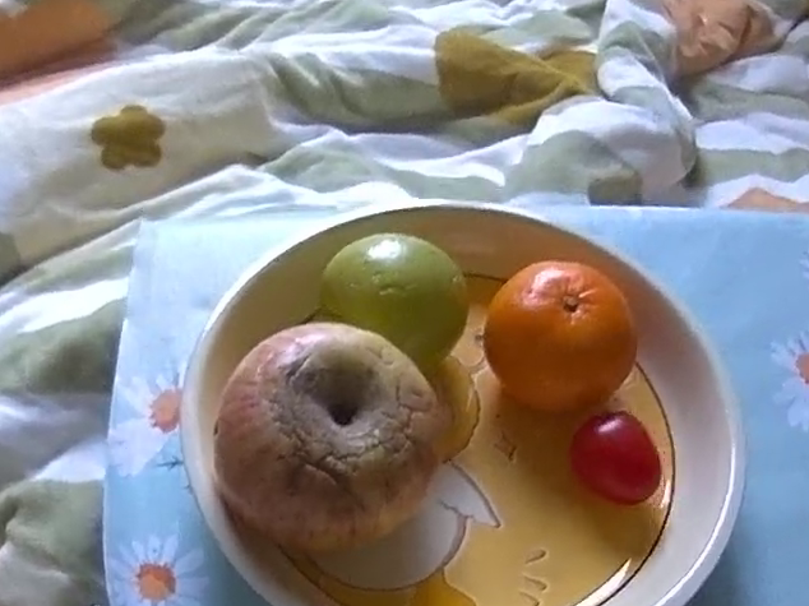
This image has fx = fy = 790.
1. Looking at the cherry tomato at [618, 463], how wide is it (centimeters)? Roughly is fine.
4 cm.
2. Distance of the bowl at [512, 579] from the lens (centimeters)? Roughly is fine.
26 cm.
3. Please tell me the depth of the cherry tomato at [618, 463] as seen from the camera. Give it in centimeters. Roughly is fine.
26 cm.
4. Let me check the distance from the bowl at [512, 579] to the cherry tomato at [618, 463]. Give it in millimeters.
54 mm.
